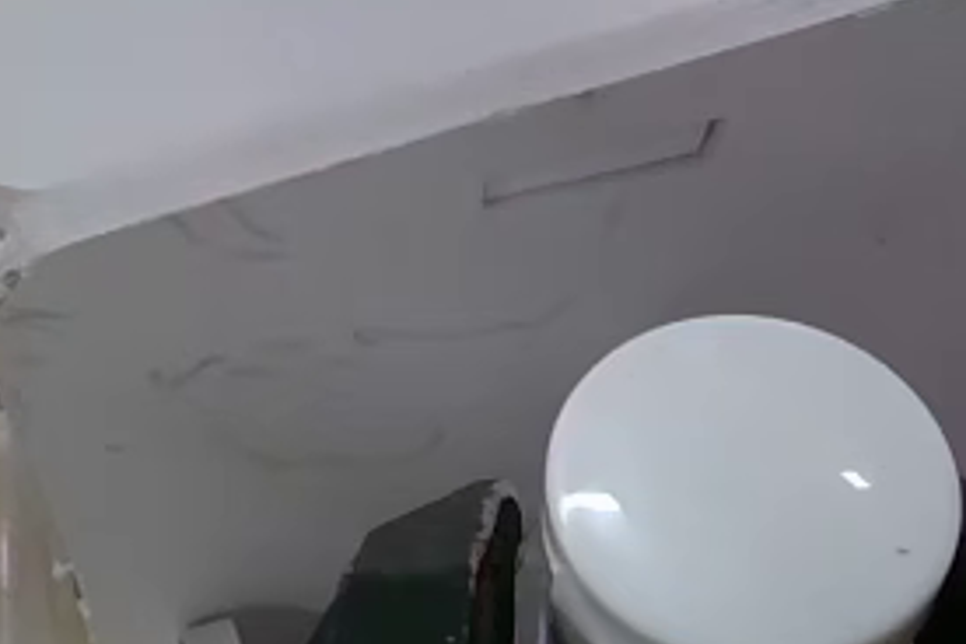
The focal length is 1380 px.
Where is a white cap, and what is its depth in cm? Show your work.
Location: (754, 484)
Endpoints: (547, 514), (960, 514)
Apparent size = 960 − 547 = 413 px
Actual size ≈ 2.3 cm
Depth = focal length × actual size ÷ apparent size = 1380 × 2.3 ÷ 413 = 7.7 cm
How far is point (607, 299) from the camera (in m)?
0.112
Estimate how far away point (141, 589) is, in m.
0.120
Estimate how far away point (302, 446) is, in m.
0.112
